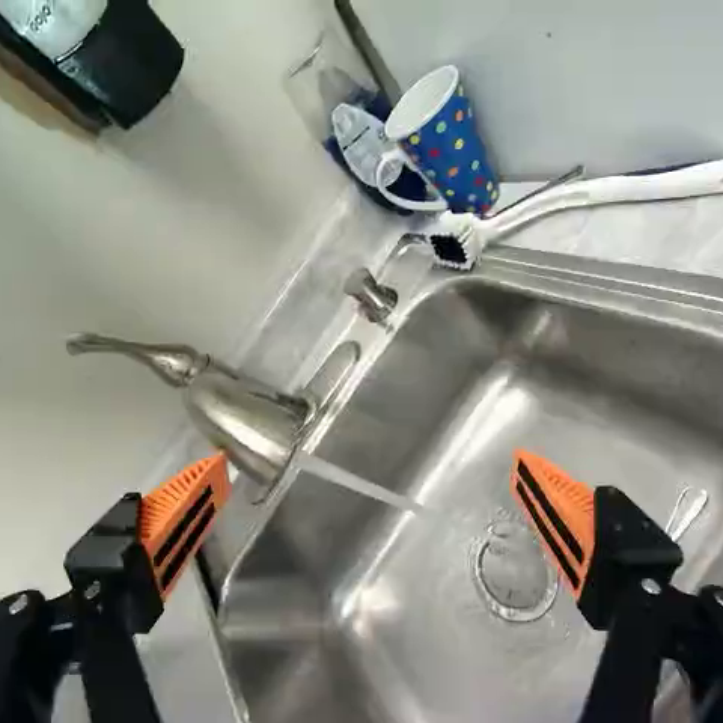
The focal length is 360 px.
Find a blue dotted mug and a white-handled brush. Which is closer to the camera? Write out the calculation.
Blue dotted mug: at (431, 124), depth ≈ 35.4 cm
White-handled brush: at (458, 237), depth ≈ 39.3 cm
Compare the depths: 35.4 < 39.3
Closer to the camera: blue dotted mug
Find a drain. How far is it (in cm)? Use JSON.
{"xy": [518, 583], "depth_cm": 45.4}
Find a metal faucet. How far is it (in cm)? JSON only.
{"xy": [250, 420], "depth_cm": 22.9}
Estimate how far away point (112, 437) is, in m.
0.467
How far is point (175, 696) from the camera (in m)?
0.412
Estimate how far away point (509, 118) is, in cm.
38.1
